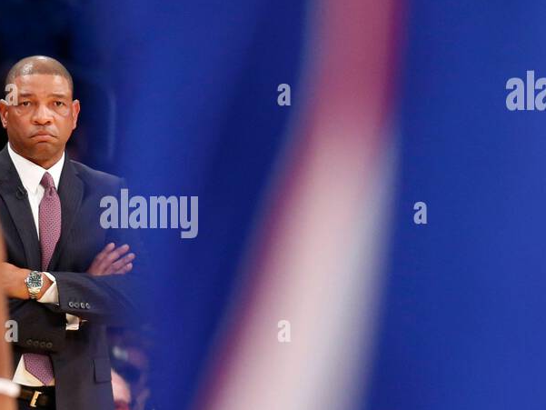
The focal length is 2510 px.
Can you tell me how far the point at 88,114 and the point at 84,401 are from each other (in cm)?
77

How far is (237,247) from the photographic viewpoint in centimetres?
678

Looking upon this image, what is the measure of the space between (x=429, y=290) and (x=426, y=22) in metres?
0.73

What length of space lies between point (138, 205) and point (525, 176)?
3.55ft

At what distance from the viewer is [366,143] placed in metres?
6.85

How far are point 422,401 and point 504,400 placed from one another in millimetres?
234

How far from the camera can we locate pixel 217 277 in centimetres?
676

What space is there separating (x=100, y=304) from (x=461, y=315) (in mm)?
1013

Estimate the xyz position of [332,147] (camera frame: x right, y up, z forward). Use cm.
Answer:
(16, 16, 683)

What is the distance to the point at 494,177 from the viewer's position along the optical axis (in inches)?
273

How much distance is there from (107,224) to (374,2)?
95 centimetres

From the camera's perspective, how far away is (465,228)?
691cm

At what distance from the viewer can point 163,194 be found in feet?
22.1

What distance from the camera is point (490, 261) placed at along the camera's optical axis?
691 centimetres

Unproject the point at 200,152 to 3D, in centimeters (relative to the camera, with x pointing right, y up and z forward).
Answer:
(-20, 14, 678)

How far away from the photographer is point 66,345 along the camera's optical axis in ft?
21.7

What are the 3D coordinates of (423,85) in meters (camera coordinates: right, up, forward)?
(0.41, 0.33, 6.89)

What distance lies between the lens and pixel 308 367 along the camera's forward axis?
6810 mm
